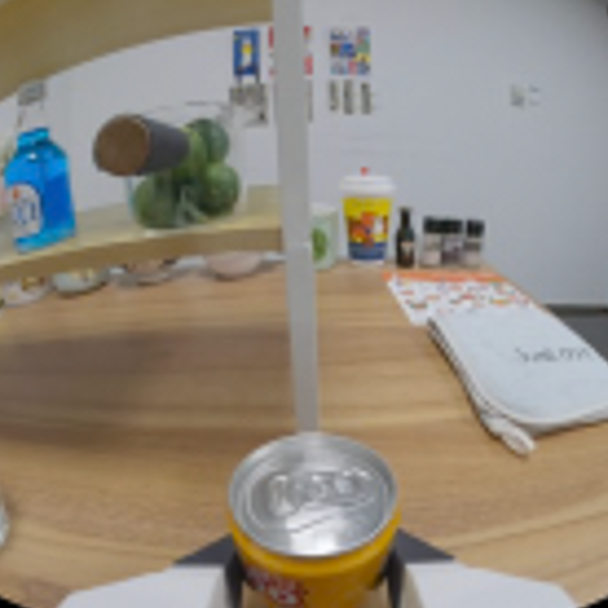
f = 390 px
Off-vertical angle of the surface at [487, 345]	88 deg
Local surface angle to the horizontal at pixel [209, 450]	0 deg
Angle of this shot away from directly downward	68 deg
